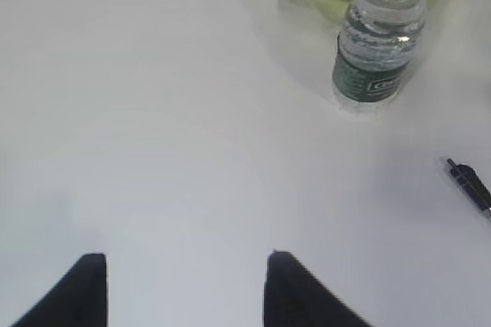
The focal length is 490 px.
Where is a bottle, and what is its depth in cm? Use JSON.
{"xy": [383, 26], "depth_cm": 36.2}
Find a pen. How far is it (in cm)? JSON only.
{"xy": [463, 174], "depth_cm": 42.6}
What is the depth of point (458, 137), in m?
0.45
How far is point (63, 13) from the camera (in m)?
0.59
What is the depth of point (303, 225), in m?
0.44
